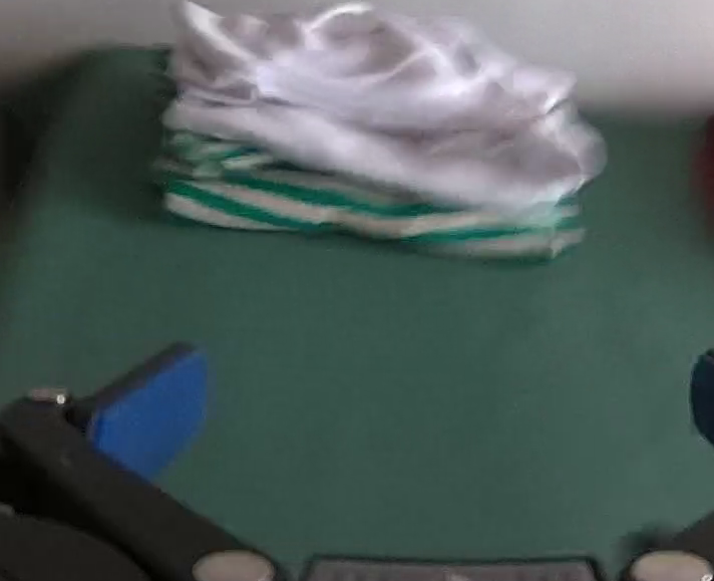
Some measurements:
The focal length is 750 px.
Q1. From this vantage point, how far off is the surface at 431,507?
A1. ~334 mm

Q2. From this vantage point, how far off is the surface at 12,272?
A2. ~382 mm

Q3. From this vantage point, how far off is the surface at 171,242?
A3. ~434 mm

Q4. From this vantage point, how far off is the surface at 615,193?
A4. ~593 mm

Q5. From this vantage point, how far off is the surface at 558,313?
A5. ~460 mm

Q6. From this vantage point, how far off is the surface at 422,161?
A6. ~458 mm

